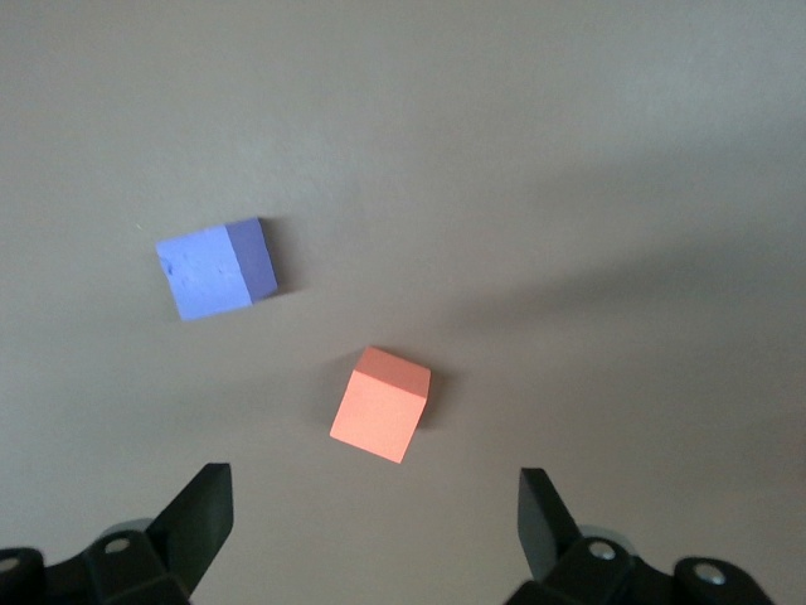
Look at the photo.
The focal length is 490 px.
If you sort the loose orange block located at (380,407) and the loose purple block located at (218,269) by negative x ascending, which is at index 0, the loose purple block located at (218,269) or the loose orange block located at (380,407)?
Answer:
The loose orange block
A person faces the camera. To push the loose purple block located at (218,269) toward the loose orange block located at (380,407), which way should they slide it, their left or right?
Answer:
Left
